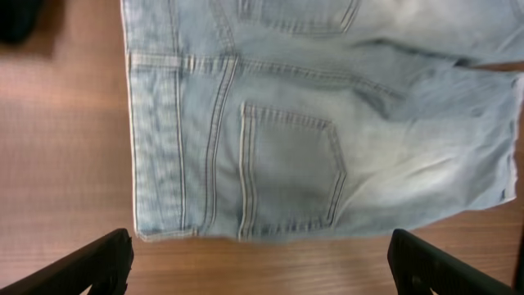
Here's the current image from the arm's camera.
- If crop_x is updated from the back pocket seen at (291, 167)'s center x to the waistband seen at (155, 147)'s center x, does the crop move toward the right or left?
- Left
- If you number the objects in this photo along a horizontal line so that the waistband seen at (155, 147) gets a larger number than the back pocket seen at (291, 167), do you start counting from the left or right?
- Right
